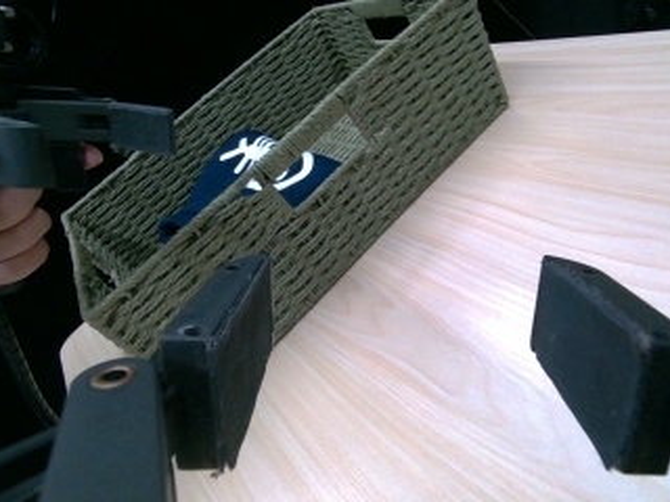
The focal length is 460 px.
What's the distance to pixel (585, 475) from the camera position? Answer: ~200mm
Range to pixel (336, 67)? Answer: ~601mm
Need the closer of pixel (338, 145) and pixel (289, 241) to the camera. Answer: pixel (289, 241)
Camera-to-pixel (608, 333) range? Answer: ~71mm
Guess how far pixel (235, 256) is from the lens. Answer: ~326mm
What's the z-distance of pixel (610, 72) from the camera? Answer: ~383mm
